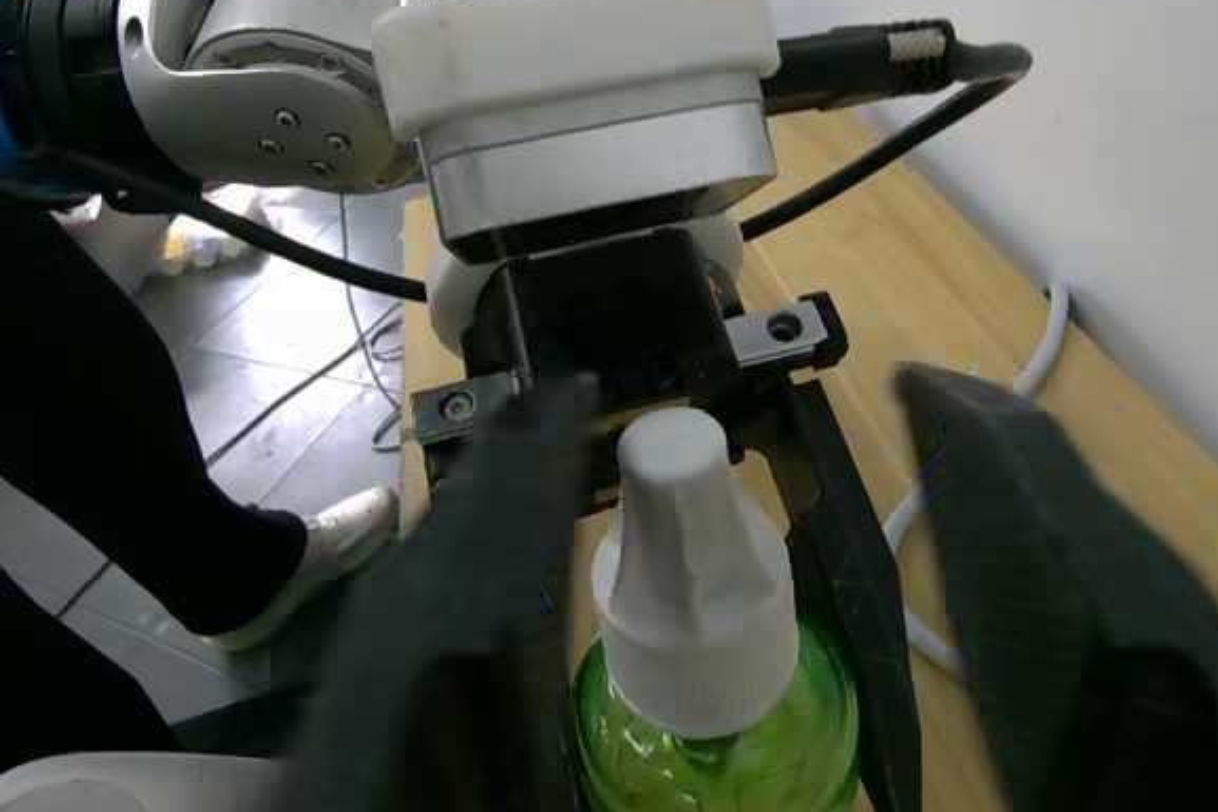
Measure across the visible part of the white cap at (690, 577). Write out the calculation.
Physical span: about 4.2 cm
Opposite edges: (663, 409), (717, 734)
Span in the image = sqrt((717 - 663)^2 + (734 - 409)^2) = 329 px
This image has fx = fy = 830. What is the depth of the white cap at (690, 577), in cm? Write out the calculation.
Distance from the camera = focal length * physical span / span in the image = 830 * 4.2 / 329 = 10.6 cm
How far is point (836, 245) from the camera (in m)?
0.437
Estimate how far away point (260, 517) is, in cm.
99.7
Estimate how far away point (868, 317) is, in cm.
39.1
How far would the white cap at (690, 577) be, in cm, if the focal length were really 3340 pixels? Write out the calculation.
Distance from the camera = focal length * physical span / span in the image = 3340 * 4.2 / 329 = 42.6 cm
